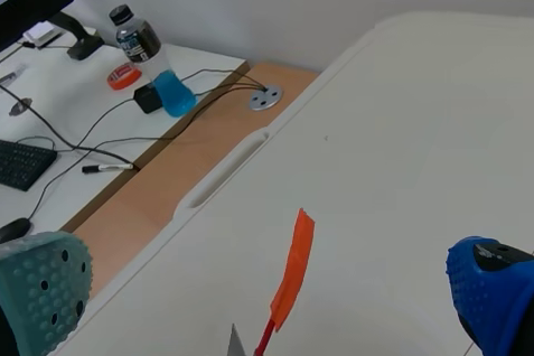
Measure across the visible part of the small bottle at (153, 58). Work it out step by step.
Physical size: about 5.6 cm
Edges: (139, 68), (163, 51)
Size in pixels = sqrt((163 - 139)^2 + (68 - 51)^2) = 29 px
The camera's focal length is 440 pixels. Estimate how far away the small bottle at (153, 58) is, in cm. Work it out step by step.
Depth = focal length * physical size / size in pixels = 440 * 5.6 / 29 = 85.0 cm
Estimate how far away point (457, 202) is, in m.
0.312
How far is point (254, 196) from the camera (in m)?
0.380
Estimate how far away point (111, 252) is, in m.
0.740
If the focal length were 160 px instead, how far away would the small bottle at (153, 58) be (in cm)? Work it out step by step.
Depth = focal length * physical size / size in pixels = 160 * 5.6 / 29 = 30.9 cm
